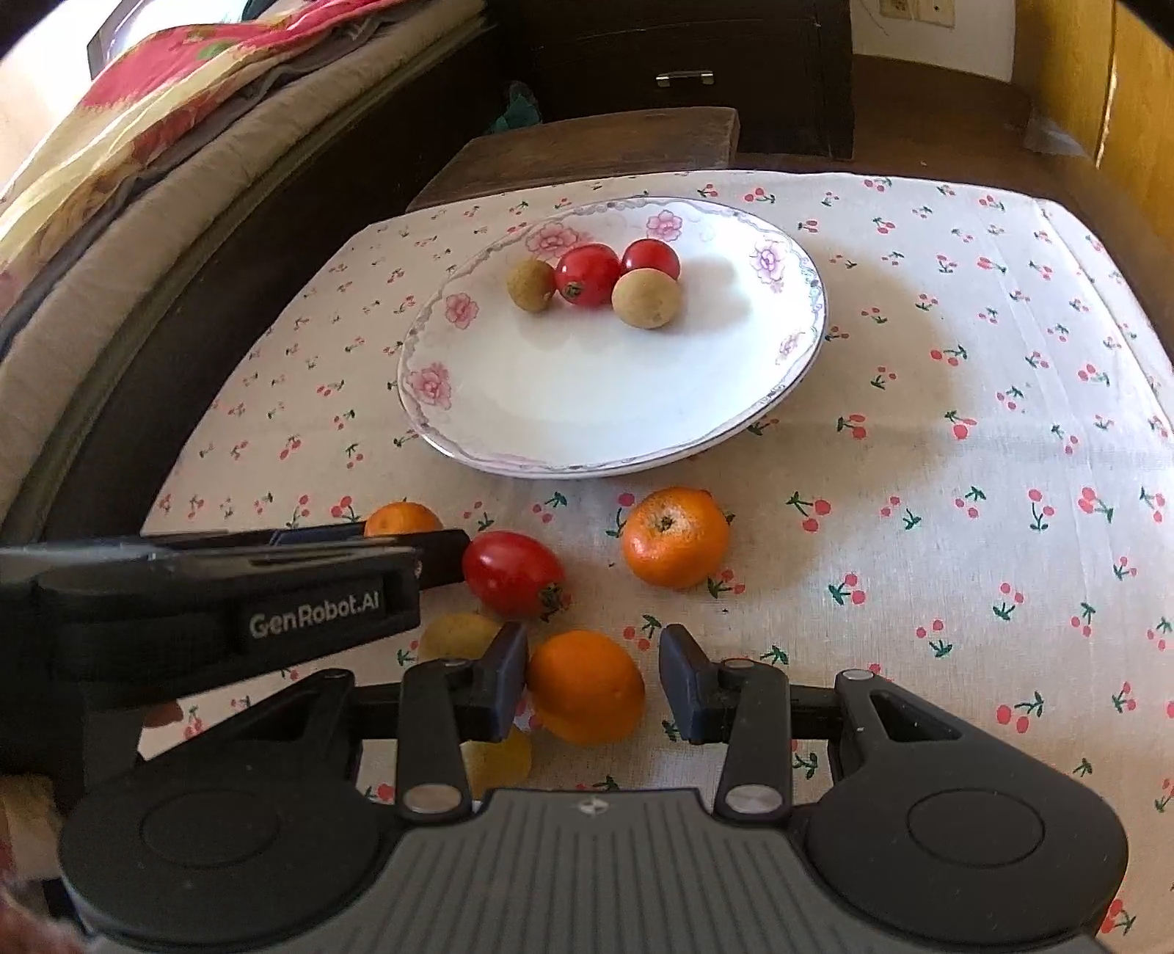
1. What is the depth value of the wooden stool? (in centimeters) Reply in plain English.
36.5 cm from the camera.
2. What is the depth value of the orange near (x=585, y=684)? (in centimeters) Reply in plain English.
12.5 cm from the camera.
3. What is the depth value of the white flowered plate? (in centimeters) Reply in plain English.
23.4 cm from the camera.
